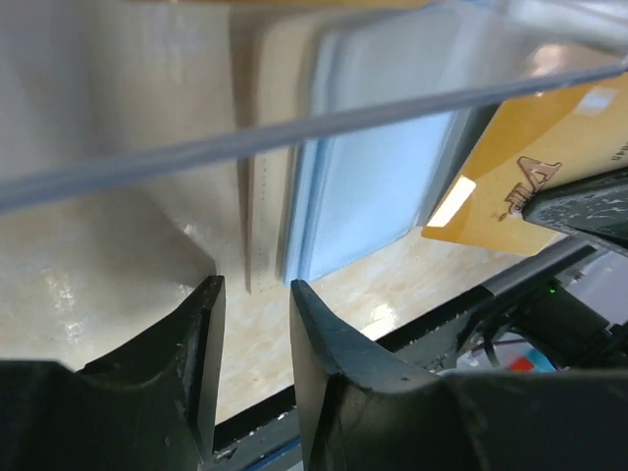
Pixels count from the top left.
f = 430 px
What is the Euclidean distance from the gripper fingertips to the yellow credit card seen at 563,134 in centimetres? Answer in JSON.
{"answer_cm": 12}
